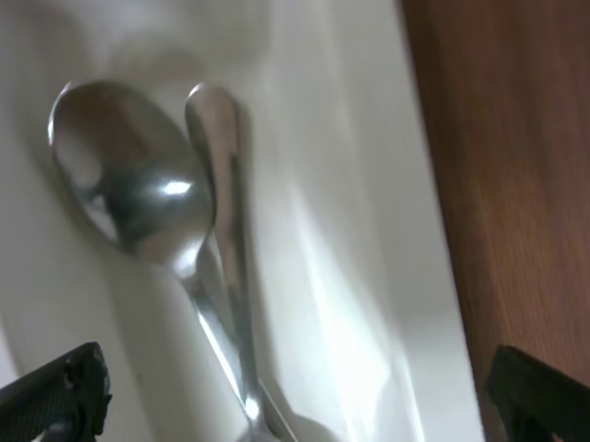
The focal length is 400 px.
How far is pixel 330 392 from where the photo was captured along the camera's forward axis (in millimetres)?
165

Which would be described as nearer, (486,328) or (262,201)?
(262,201)

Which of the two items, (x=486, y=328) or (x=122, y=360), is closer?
(x=122, y=360)

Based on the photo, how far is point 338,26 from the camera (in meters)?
0.11

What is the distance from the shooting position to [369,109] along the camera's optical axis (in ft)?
0.37

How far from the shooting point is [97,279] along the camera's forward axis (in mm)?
140

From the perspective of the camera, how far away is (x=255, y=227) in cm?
15.8

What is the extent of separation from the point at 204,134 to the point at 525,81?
0.478 feet

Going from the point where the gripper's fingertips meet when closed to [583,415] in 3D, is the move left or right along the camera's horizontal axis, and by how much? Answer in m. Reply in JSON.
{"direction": "right", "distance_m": 0.047}

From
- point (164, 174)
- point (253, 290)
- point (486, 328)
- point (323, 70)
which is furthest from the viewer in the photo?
point (486, 328)

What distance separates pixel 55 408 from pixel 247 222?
0.302ft

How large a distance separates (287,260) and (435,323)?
6.3cm

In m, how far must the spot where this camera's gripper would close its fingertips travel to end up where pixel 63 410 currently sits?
0.05

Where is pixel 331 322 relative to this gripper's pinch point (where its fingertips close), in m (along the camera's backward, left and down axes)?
(-0.067, -0.015, 0.007)

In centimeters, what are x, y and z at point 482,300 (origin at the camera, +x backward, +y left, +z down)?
(-17.9, -8.5, 3.6)

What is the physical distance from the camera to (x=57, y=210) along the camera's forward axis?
13.1 cm

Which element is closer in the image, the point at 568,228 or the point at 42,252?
the point at 42,252

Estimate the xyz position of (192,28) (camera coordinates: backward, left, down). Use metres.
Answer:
(-0.144, 0.037, -0.070)

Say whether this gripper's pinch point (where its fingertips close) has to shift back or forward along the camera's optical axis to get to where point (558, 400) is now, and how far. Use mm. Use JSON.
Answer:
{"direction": "back", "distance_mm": 24}

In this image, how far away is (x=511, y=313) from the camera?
0.599ft

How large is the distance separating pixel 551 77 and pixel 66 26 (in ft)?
0.67

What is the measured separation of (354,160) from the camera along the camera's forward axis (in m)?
0.11

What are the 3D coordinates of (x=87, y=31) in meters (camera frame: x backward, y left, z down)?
(-0.137, 0.072, -0.066)

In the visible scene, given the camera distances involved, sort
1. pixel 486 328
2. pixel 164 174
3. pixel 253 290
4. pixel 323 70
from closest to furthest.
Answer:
pixel 323 70 → pixel 164 174 → pixel 253 290 → pixel 486 328

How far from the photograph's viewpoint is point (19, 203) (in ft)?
0.37

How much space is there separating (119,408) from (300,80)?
12.9 cm

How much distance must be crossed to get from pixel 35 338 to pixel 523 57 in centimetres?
21.7
